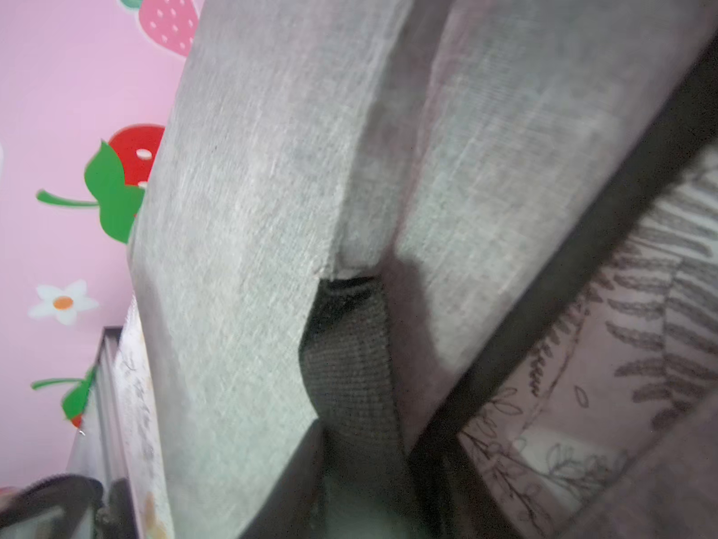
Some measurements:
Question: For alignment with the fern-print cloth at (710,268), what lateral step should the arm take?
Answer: Right by 6.5 centimetres.

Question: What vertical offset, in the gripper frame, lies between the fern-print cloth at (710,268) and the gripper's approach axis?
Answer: Up by 6.1 centimetres.

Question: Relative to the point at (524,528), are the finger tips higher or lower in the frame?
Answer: Higher.

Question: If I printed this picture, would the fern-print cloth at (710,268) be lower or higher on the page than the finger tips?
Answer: Higher.

